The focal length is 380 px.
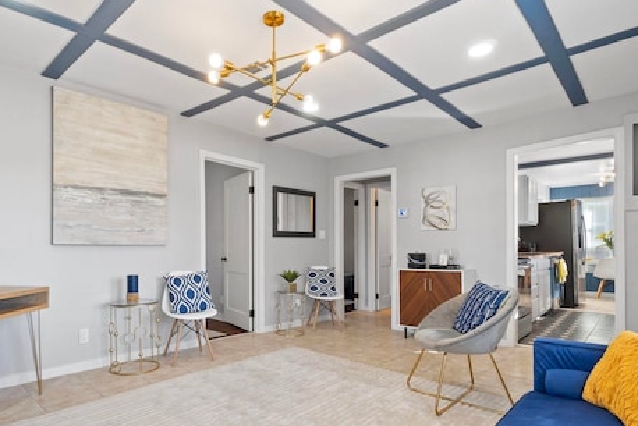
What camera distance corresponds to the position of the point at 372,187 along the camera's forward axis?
692 centimetres

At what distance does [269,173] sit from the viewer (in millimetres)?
5031

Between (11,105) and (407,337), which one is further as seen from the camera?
(407,337)

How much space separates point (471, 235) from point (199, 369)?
11.3 feet

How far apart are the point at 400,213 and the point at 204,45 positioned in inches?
138

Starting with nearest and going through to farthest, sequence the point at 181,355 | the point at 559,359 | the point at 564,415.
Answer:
the point at 564,415 < the point at 559,359 < the point at 181,355

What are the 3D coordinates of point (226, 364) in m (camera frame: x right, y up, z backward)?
(-0.87, -1.41, -3.37)

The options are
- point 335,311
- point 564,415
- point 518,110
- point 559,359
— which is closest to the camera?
point 564,415

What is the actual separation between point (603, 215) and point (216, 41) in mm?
9528

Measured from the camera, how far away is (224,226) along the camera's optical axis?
5.45 m

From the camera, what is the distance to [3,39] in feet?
7.93

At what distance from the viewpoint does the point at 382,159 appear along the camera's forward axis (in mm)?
5567

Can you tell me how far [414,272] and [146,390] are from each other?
10.9ft

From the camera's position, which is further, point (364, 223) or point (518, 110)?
point (364, 223)

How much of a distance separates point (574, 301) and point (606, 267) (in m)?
1.32

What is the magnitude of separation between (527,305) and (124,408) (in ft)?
15.4

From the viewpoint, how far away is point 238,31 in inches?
98.2

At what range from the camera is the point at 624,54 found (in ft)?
10.4

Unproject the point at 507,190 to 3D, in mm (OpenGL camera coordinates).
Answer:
(2041, 228, -4570)

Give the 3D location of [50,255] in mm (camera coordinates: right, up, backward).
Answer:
(-2235, -351, -2888)

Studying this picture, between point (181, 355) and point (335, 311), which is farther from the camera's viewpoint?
point (335, 311)

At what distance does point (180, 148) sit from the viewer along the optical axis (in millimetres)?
3950

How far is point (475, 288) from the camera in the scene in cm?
306
